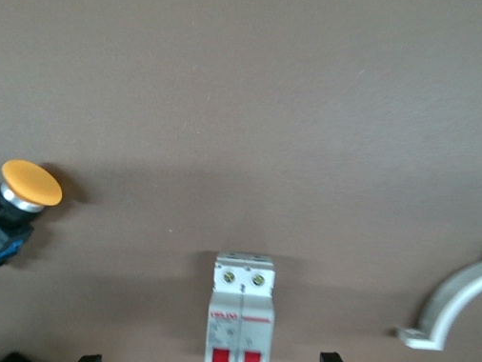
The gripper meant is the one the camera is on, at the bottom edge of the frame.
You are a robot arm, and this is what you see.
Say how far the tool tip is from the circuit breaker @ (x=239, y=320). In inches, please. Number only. 1.6
